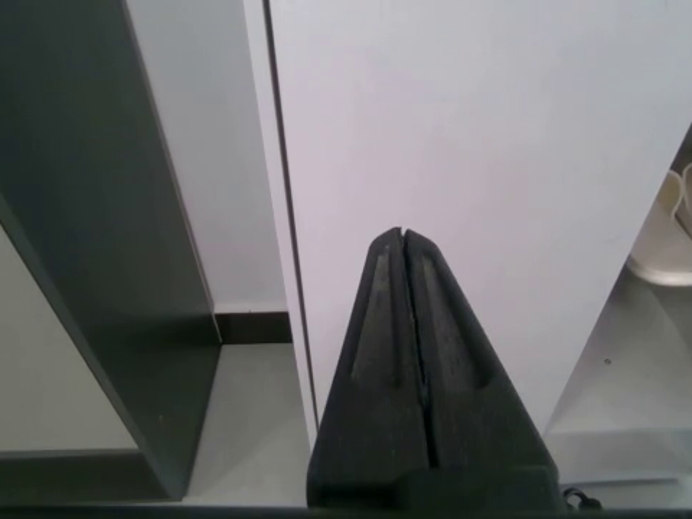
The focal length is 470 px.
the closed door at (511, 144) observed depth (metres)	0.274
the spot at (438, 228) depth (from camera) (metres)	0.313
the spot at (36, 356) rearward offset from the spot at (578, 55) (metres)	0.154
direct distance the closed door at (511, 144)–the spot at (113, 265) (metres)	0.355
the spot at (534, 323)/the spot at (113, 265) farther from lens	spot at (113, 265)
the spot at (584, 290) depth value (metres)	0.352
the spot at (36, 356) ↔ the spot at (578, 55) distance (metres)	0.444
estimated depth of the spot at (59, 348) (metres)	0.389
